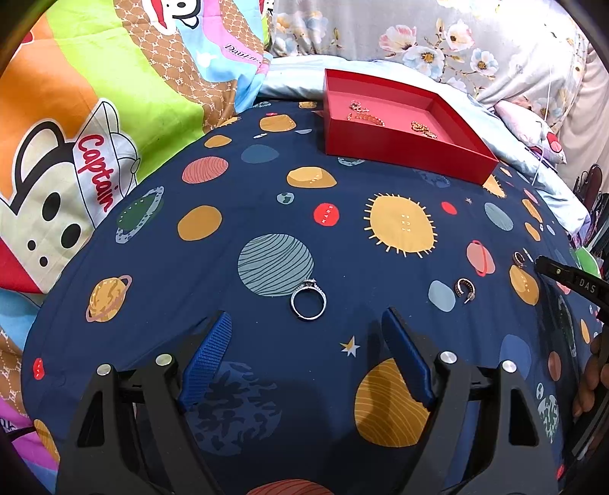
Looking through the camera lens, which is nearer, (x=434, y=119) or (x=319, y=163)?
(x=319, y=163)

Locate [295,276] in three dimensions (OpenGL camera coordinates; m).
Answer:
(-0.005, -0.018, -0.141)

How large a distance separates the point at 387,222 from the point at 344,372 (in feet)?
0.405

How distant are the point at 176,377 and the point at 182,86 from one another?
1.251 ft

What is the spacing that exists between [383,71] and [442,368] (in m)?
1.191

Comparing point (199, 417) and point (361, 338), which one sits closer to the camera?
point (199, 417)

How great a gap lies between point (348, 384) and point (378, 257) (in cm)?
8.9

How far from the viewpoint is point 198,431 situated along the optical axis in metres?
0.076

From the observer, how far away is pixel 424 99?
0.366m

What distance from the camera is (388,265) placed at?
0.154 m

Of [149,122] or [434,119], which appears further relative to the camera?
[434,119]

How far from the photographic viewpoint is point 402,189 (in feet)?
0.717

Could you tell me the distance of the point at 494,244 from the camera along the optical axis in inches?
7.14

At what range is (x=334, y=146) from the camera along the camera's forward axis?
0.792 feet

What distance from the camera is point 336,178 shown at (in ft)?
0.716

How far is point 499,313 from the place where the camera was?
0.426 feet

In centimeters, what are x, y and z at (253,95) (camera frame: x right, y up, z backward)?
(-10.2, 30.3, -38.9)
